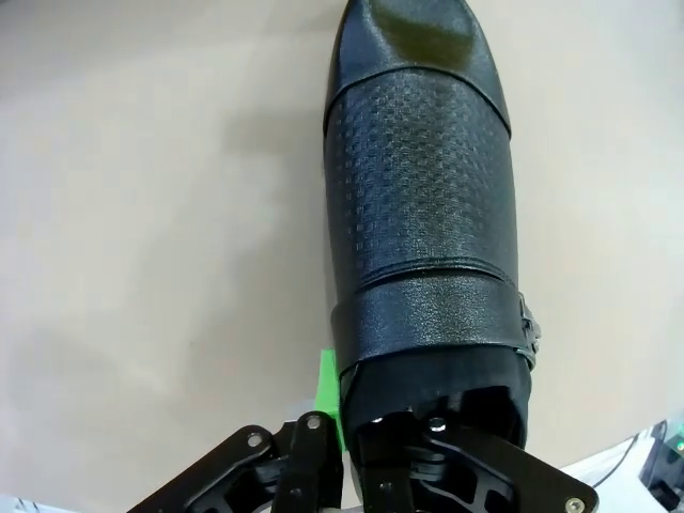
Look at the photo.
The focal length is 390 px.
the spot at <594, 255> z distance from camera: 218 mm
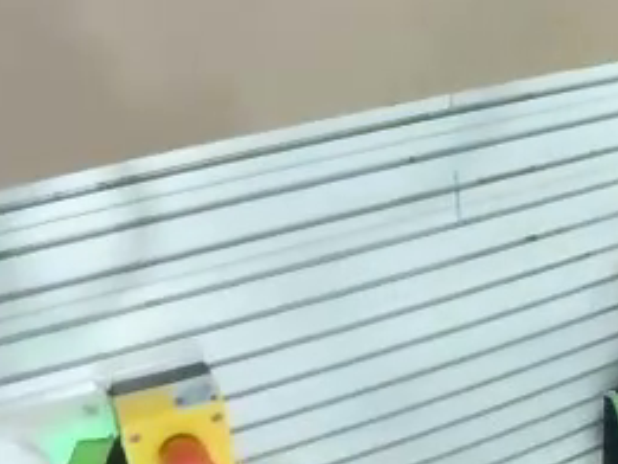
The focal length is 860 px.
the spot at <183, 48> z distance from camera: 416 mm
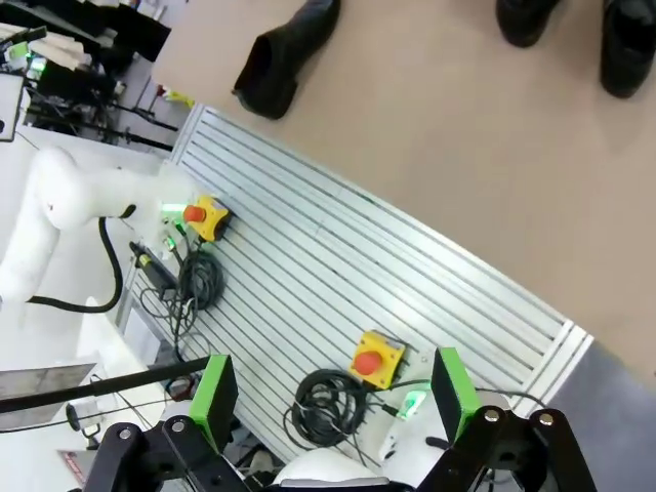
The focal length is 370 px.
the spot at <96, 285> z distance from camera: 2003 mm
